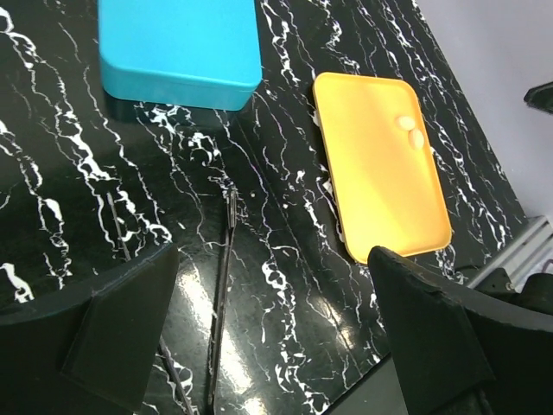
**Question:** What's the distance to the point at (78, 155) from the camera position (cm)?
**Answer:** 37.5 cm

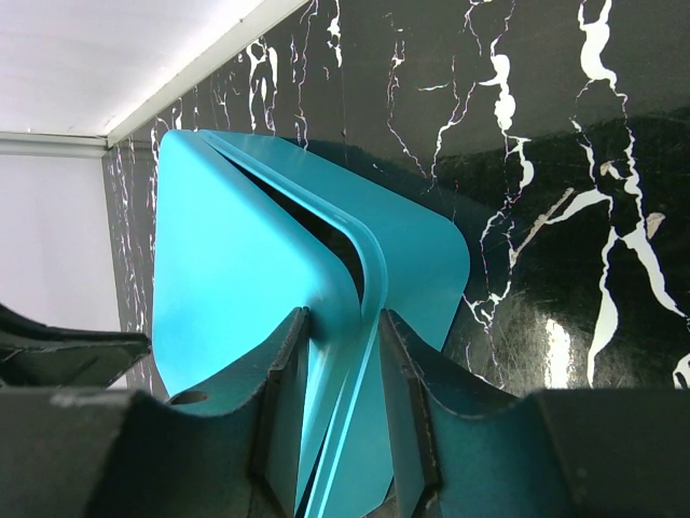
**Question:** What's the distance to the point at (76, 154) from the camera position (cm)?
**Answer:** 68.1 cm

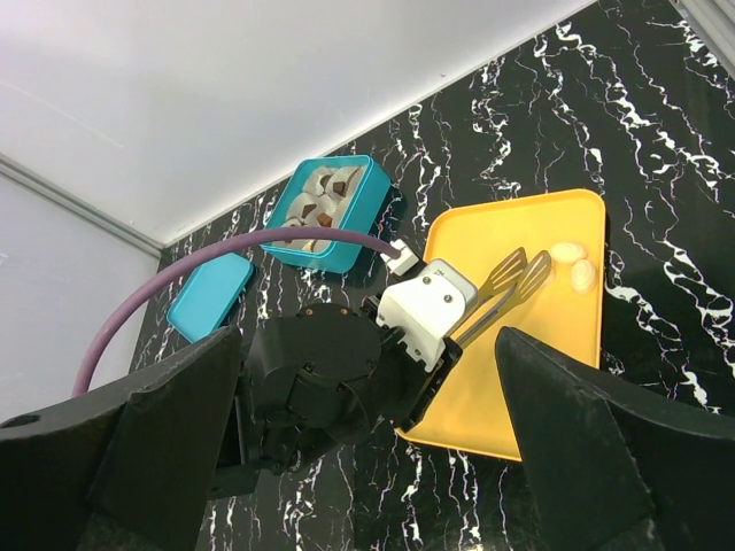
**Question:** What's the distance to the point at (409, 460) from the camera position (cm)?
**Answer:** 49.9 cm

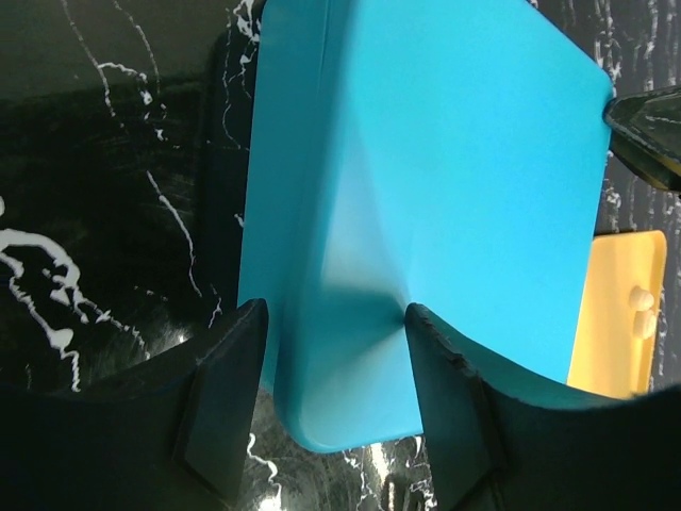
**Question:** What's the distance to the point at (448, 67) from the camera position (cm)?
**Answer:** 14.9 cm

